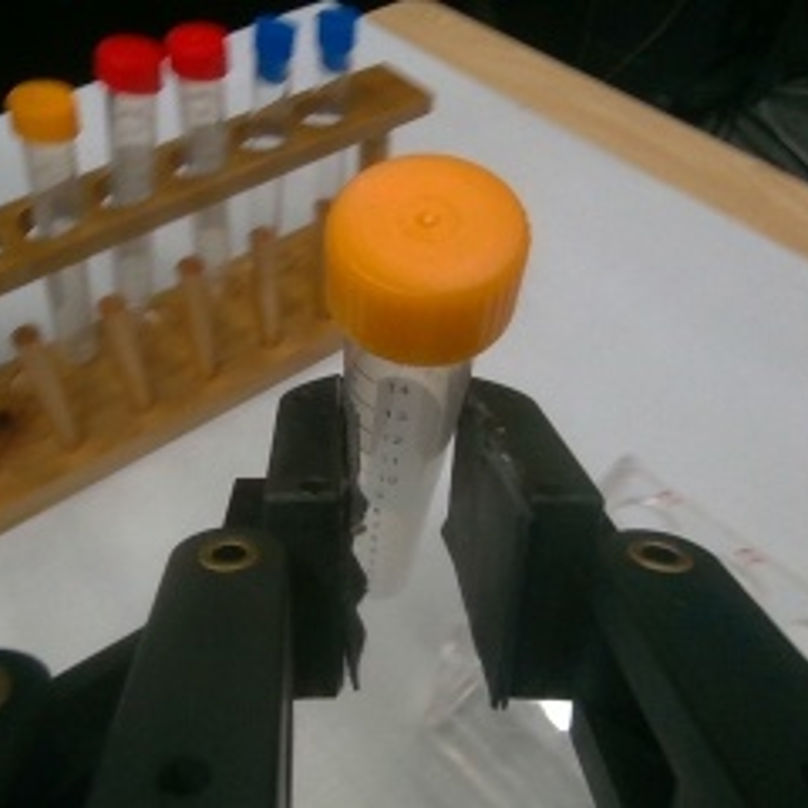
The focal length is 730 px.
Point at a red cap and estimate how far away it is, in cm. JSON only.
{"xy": [129, 55], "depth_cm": 22.8}
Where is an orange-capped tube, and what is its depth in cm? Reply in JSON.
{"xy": [425, 227], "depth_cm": 5.8}
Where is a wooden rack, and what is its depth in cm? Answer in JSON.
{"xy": [38, 425], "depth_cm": 28.7}
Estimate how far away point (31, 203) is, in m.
0.25
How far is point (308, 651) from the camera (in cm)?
7.9
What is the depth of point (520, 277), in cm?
6.2
